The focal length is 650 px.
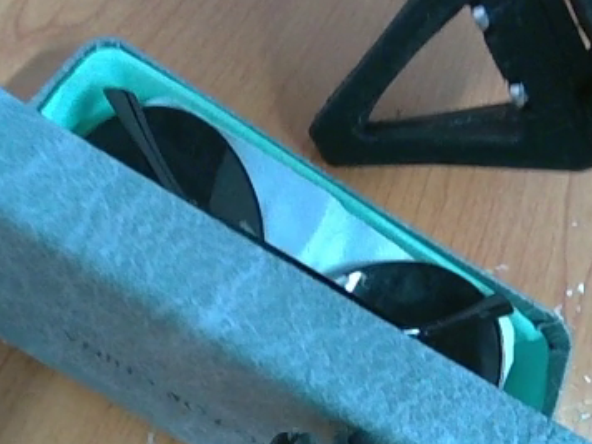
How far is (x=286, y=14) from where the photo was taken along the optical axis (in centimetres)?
22.6

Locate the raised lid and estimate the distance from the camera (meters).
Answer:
[203, 316], 0.090 meters

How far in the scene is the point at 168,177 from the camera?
0.521 feet

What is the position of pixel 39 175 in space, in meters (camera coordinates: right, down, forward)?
(-0.035, -0.006, 0.091)

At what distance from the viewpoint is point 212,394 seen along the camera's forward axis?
0.352 ft

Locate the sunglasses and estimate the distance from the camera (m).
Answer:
(203, 165), 0.175 m

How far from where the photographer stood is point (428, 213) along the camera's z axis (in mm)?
210

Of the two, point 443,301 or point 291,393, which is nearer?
point 291,393

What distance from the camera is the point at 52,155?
0.093 m

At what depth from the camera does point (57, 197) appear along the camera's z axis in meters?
0.090

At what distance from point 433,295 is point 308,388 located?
99 millimetres

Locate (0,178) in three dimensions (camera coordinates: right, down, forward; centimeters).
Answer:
(-4.0, -0.6, 8.9)

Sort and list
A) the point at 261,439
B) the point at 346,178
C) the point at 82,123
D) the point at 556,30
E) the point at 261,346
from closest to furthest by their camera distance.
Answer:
the point at 261,346 < the point at 261,439 < the point at 556,30 < the point at 82,123 < the point at 346,178

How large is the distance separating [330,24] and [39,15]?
3.75 inches

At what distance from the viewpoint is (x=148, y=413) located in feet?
0.456

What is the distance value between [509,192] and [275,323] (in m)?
0.155

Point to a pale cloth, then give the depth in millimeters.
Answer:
(296,212), 181 millimeters

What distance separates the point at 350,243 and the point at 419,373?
88 mm

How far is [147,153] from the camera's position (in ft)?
0.531

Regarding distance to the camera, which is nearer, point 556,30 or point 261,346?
point 261,346
